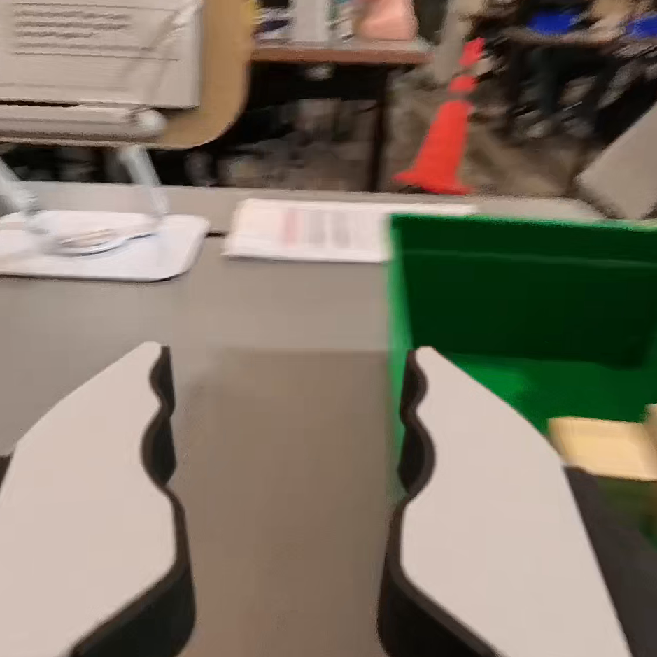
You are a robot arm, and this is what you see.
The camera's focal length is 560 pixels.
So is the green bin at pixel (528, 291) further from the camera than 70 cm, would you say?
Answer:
No
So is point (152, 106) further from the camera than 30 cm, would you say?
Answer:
Yes
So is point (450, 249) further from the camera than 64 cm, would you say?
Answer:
No
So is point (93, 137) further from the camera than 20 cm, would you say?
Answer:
Yes
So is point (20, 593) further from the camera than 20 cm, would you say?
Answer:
No
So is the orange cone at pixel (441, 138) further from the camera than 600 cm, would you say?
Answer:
No
